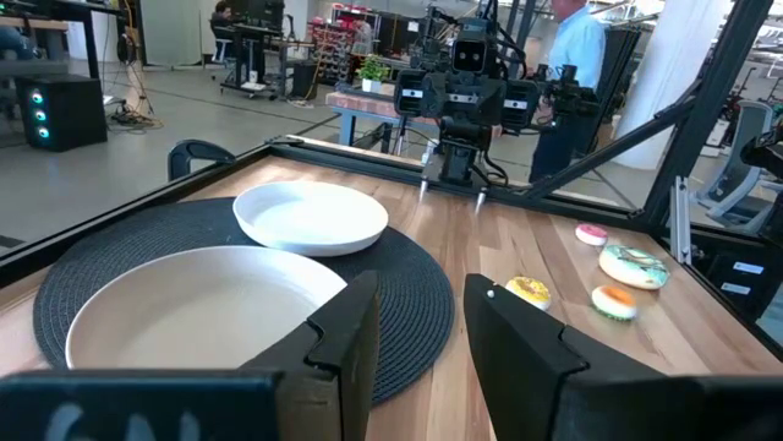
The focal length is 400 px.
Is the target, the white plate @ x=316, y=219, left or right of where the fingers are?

left

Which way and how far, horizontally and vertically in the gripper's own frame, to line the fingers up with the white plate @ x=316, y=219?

left: 11.8 cm / down: 12.2 cm

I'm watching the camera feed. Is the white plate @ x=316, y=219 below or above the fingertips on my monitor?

above

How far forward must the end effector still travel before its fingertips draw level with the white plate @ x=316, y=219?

41.0 cm

